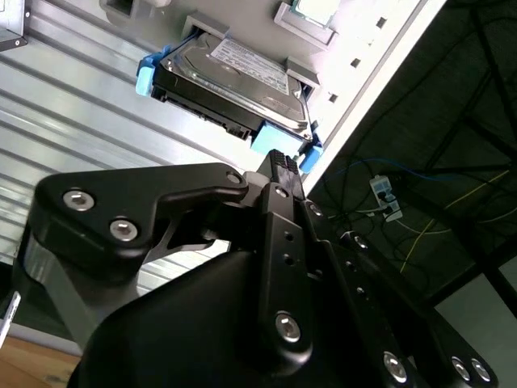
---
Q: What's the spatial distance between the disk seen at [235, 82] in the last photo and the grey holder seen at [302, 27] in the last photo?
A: 12.7 cm
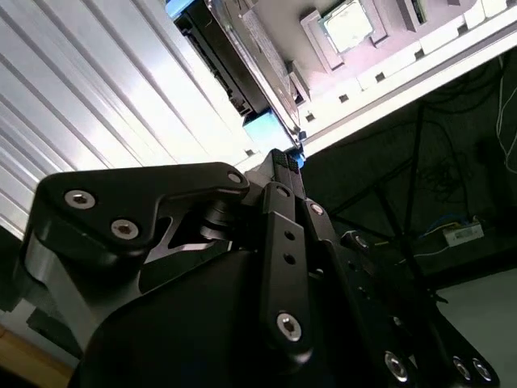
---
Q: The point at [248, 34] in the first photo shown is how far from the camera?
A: 29.7 cm
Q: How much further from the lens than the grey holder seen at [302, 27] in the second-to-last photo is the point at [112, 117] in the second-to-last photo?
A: 7.6 cm
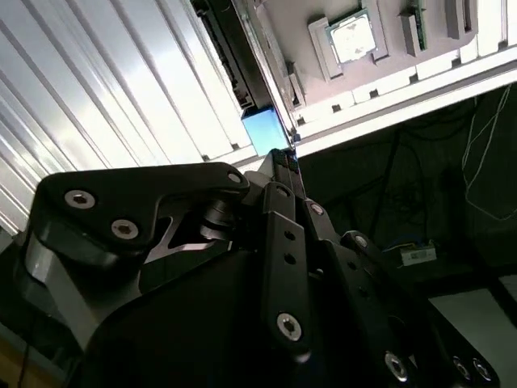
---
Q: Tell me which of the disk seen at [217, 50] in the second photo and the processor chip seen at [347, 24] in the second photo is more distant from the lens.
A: the processor chip
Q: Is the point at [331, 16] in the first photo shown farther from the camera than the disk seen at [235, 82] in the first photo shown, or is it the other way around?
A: the point at [331, 16] in the first photo shown
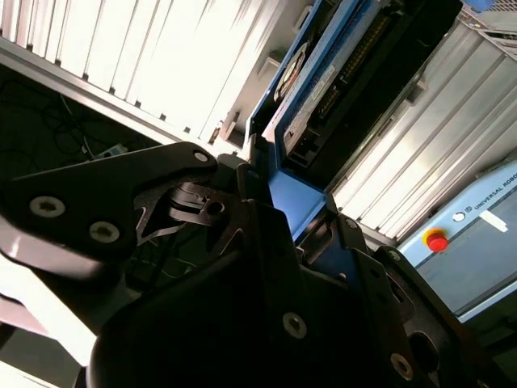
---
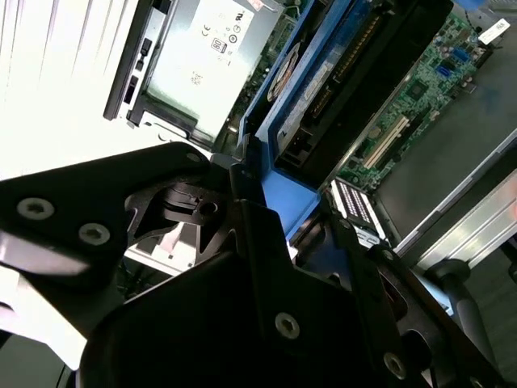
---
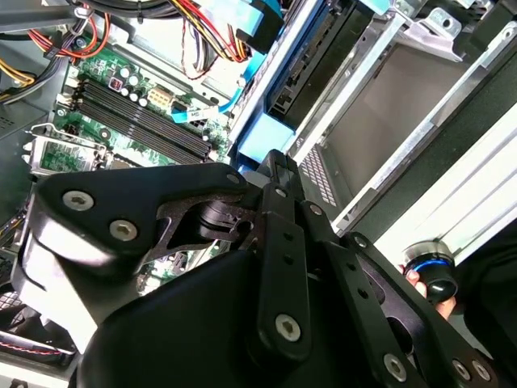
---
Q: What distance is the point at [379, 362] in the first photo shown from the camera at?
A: 6.5 cm
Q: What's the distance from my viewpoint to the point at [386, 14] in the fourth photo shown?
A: 11.3 cm
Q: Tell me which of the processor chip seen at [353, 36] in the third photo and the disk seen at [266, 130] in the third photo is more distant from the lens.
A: the processor chip
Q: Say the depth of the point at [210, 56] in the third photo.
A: 31.9 cm
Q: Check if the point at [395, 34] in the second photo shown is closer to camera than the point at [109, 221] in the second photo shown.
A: no
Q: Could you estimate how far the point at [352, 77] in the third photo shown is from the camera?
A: 31.0 cm
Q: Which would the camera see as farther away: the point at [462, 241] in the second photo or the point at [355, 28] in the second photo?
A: the point at [462, 241] in the second photo
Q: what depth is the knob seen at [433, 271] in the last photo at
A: 38.9 cm
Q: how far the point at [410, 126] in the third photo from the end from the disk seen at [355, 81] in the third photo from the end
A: 38.6 cm
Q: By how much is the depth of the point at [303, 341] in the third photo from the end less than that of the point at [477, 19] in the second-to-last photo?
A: 30.7 cm
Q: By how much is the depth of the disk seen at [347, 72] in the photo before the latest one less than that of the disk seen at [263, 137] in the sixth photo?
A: 5.9 cm
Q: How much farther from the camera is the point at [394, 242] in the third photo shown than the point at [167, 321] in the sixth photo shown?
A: 142.7 cm
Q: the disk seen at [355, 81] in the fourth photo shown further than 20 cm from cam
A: no
